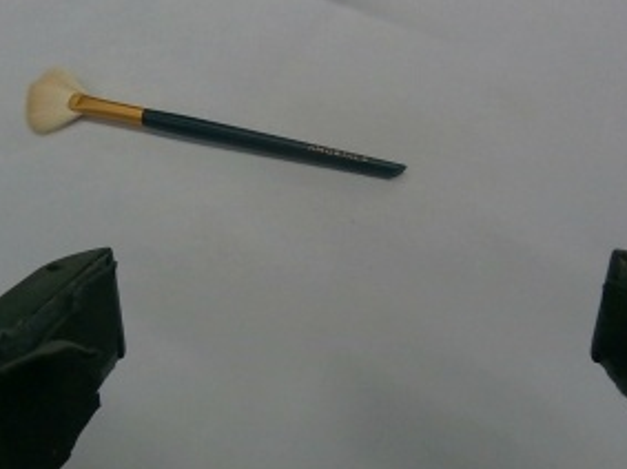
Tell me if the brush at (218, 122) is farther away than the point at (125, 414).
[a] Yes
[b] No
Answer: [a] Yes
Is the point at (235, 441) further back in the scene than the point at (238, 80)?
[a] No
[b] Yes
Answer: [a] No
Checking: how far is the point at (457, 401) from my camera right now?
[a] 15.4 centimetres
[b] 31.6 centimetres
[c] 3.7 centimetres
[d] 7.5 centimetres
Answer: [a] 15.4 centimetres
what depth is the point at (510, 273) at
[a] 6.5 centimetres
[b] 17.3 centimetres
[c] 28.2 centimetres
[d] 10.6 centimetres
Answer: [b] 17.3 centimetres
Do you think the point at (149, 425) or the point at (574, 153) is closer to the camera?
[a] the point at (149, 425)
[b] the point at (574, 153)
Answer: [a] the point at (149, 425)
How far apart, point to point, are the point at (235, 441) and the brush at (218, 122)?
[a] 7.1 centimetres
[b] 12.7 centimetres
Answer: [b] 12.7 centimetres
need distance the point at (149, 425) to the point at (125, 414)
Answer: 0.9 centimetres.
